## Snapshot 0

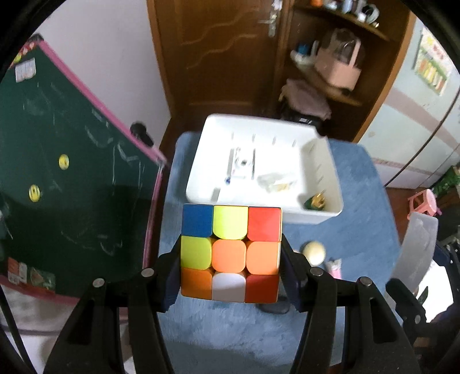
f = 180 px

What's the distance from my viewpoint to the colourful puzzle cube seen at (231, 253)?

9 cm

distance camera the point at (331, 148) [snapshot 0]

49 cm

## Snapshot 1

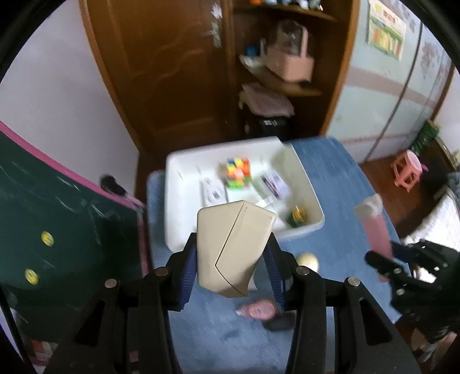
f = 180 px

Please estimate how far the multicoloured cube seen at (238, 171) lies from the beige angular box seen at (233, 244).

33 cm

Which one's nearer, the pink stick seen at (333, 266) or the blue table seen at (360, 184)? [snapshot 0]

the pink stick

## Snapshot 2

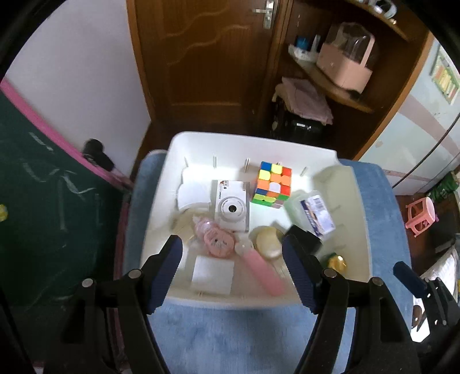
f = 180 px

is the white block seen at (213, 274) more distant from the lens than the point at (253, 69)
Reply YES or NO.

NO

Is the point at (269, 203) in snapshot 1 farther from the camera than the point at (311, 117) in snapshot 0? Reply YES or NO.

NO

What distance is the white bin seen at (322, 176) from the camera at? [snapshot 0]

40 cm

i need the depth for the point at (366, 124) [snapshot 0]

65 cm

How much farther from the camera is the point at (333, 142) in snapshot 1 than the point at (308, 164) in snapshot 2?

22 cm

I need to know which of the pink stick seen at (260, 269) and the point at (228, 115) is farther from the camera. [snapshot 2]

the point at (228, 115)

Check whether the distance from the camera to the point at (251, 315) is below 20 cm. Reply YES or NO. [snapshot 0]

NO

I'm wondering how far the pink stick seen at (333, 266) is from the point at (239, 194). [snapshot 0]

27 cm

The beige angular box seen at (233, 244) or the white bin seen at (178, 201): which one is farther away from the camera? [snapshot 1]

the white bin

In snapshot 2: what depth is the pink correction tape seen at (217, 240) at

25 cm

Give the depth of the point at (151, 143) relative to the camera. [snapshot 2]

120 cm

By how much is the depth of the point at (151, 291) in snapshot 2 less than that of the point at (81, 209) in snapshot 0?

23 cm

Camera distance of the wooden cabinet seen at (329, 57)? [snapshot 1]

53 cm

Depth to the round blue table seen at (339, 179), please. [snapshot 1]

46 cm

